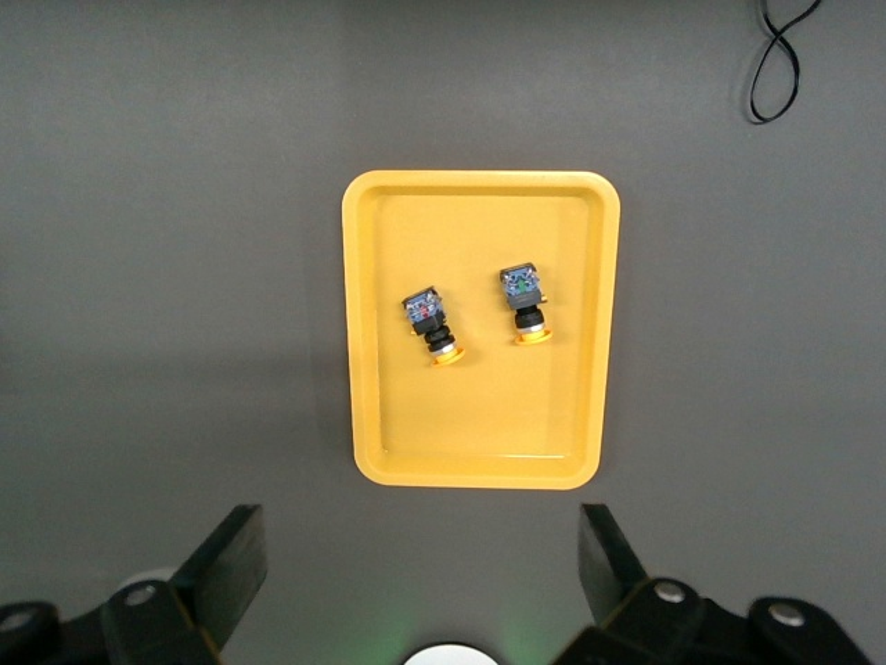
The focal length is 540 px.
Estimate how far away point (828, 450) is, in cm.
58.6
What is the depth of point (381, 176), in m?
0.506
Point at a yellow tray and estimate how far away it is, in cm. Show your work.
Location: (508, 416)
Opposite edges: (479, 486), (482, 172)
Apparent span = sqrt((482 - 479)^2 + (486 - 172)^2) = 314 px
Real span: about 33.3 cm
Distance from the camera = focal length * real span / apparent span = 540 * 33.3 / 314 = 57.3 cm
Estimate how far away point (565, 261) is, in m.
0.545
